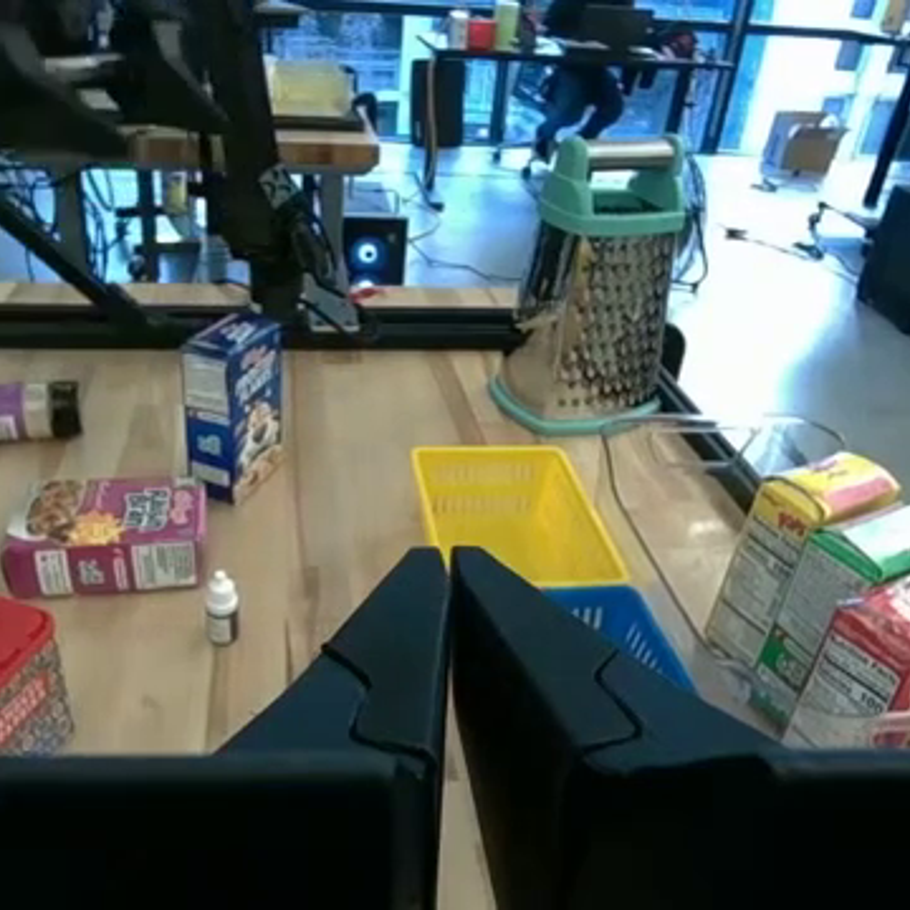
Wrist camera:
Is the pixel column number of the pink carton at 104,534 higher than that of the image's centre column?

no

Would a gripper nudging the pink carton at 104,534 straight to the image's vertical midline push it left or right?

right

